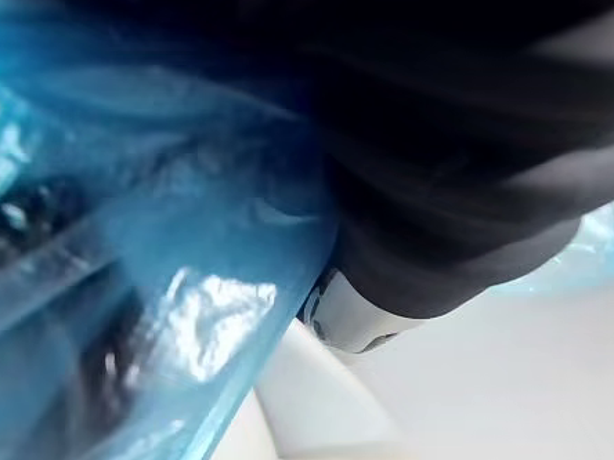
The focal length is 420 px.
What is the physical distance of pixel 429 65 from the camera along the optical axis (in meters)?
0.07

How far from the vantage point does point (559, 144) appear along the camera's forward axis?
0.07m

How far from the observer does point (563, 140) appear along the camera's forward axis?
0.07m

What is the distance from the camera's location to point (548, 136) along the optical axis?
73 mm

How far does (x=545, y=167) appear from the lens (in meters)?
0.08

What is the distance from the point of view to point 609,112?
0.214 ft

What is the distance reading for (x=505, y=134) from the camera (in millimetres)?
77

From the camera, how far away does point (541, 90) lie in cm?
6.5

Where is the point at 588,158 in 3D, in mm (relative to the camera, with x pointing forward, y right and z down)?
(77, 50, -12)

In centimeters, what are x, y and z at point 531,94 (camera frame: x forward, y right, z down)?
(6.6, 3.4, -2.0)

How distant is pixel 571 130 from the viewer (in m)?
0.07

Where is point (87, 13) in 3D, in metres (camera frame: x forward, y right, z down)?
(0.089, -0.044, -0.043)
